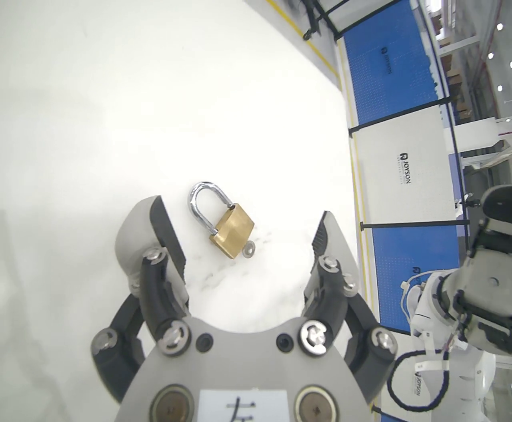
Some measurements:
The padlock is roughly 4.0 centimeters across.
